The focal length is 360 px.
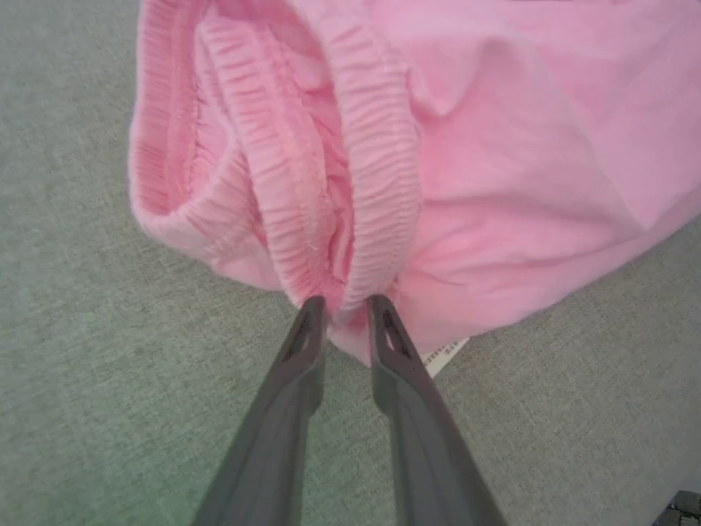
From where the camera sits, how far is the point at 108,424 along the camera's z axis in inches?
4.00

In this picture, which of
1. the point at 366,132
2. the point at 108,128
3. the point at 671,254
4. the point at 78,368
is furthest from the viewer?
the point at 671,254

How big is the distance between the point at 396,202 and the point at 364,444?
76mm

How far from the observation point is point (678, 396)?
14.6 cm

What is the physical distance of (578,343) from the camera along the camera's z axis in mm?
142

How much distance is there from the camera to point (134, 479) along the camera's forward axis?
99 mm

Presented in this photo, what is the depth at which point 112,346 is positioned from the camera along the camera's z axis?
0.109 meters

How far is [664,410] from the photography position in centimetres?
14.2

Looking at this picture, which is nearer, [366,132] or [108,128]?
[366,132]

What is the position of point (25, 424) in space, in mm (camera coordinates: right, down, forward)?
(-89, 44, 98)

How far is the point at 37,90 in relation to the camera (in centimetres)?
14.5

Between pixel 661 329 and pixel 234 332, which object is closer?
pixel 234 332

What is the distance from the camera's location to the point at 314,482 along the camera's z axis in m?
0.108

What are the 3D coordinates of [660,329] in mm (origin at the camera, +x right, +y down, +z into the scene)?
(136, 29, 153)

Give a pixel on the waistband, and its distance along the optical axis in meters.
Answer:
[377, 169], 0.088 meters

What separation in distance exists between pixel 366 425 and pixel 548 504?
71 millimetres

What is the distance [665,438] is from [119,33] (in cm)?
30.0
